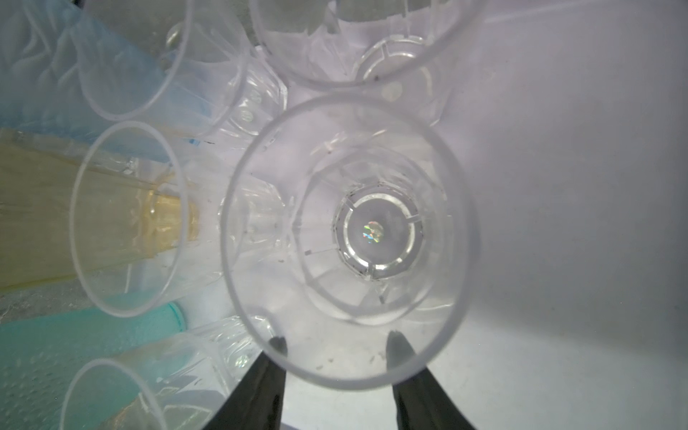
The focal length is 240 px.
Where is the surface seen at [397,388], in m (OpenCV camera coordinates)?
(0.021, 0.057, 0.084)

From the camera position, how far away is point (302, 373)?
0.294ft

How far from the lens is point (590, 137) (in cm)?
12.0

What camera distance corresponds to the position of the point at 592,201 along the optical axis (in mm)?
119

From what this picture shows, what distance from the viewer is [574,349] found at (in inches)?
4.73

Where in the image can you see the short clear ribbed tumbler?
(346, 238)

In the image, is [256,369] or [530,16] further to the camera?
[530,16]

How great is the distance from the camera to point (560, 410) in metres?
0.121

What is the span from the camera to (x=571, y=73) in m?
0.123

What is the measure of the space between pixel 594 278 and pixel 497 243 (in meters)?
0.043

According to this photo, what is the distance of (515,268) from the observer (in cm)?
13.0

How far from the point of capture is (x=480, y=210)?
0.137 meters

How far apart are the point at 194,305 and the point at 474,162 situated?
0.791ft

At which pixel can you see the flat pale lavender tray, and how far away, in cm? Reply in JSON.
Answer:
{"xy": [558, 223], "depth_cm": 12.4}

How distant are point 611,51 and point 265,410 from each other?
208 millimetres

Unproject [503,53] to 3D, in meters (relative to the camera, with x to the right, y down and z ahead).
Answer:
(0.094, -0.084, 0.134)

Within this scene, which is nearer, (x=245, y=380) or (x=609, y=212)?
(x=245, y=380)

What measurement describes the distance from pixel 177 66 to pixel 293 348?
0.122m

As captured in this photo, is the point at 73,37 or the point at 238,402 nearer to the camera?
the point at 238,402
